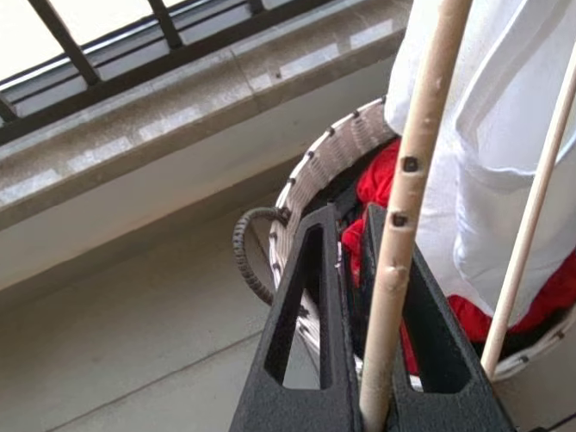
1. farther from camera: pixel (161,343) or pixel (570,404)? Format: JSON
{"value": "pixel (161,343)"}
2. Range to pixel (45,370) in mm? No need to be exact. Format: JSON
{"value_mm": 977}
3. What's the depth to pixel (293,60) in mm? No need to be exact. Format: JSON
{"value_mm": 823}
4. What distance is pixel (291,41) from the camera at in mm? No need to be exact. Format: JSON
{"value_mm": 837}
